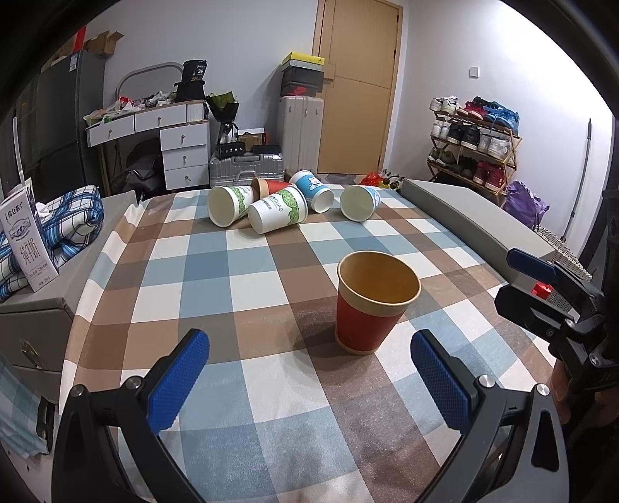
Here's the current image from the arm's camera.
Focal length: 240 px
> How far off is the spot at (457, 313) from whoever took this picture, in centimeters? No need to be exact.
27 cm, roughly.
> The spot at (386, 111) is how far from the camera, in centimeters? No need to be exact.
It's 197 cm away.
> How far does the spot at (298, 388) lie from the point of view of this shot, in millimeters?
Maybe 184 mm.
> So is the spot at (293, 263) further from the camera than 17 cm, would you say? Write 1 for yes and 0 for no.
1
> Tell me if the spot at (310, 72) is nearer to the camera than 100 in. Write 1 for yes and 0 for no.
1
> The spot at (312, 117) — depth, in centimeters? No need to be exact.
Around 144 cm.
